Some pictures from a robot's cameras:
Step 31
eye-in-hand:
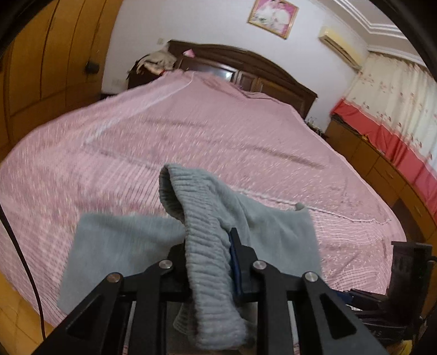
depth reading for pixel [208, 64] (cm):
178.6
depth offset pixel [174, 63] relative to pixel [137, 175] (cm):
149.3
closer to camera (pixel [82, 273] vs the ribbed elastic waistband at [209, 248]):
ribbed elastic waistband at [209, 248]
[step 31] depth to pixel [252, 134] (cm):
58.0
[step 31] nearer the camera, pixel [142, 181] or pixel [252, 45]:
pixel [142, 181]
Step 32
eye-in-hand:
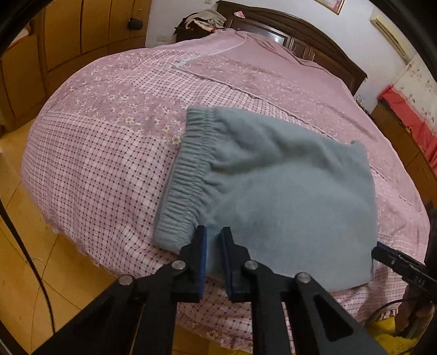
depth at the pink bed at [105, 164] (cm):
15.3
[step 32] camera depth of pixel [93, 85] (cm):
18.1
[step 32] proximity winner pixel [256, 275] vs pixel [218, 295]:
pixel [256, 275]
